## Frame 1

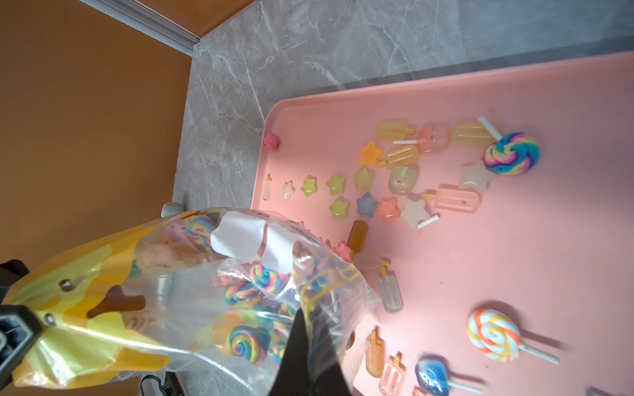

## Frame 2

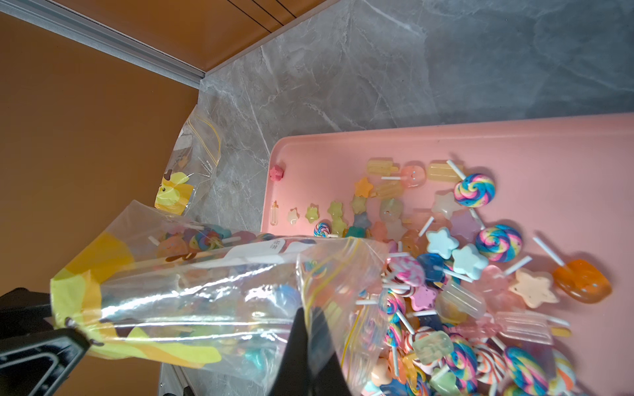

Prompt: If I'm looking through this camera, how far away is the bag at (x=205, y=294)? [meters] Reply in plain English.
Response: 0.127m.

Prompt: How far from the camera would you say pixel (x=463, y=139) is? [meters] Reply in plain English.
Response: Approximately 0.189m.

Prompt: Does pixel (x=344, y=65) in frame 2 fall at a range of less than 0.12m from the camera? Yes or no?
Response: No.

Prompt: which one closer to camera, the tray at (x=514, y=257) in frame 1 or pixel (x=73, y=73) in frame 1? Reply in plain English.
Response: The tray at (x=514, y=257) in frame 1 is in front.

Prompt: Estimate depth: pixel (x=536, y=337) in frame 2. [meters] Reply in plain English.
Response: 0.145m from the camera.

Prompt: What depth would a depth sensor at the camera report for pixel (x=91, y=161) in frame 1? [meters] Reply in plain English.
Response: It's roughly 0.513m from the lens.

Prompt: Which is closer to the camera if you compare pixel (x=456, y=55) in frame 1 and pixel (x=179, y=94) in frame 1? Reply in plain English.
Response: Pretty sure it's pixel (x=456, y=55) in frame 1.

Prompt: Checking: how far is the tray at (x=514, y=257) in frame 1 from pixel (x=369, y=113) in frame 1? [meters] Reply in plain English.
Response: ~0.152m

